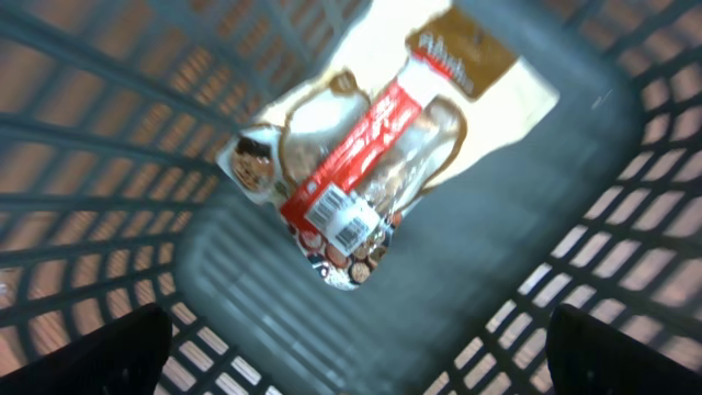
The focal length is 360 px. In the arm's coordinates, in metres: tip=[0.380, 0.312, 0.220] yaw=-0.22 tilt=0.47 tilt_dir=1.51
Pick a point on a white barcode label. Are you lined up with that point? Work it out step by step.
White barcode label: pixel (342, 215)
Spot straight below the gripper: (368, 246)
Gap right in the image ≈ -0.018 m
Gap up in the image ≈ 0.023 m
Image right, in the arm's axes = (cos(yaw), sin(yaw)) = (cos(-0.22), sin(-0.22)) = (0.976, -0.218)
Image up, in the arm's axes = (-sin(yaw), cos(yaw)) = (0.218, 0.976)
Move = gap right × image right + gap up × image up = -0.018 × (0.976, -0.218) + 0.023 × (0.218, 0.976) = (-0.013, 0.026) m
Target = tip + move = (0.380, 0.312) + (-0.013, 0.026) = (0.367, 0.338) m
Length of the move = √((-0.013)² + 0.026²) = 0.029 m
Lined up (within 0.02 m)? 0.029 ≥ 0.02, so no
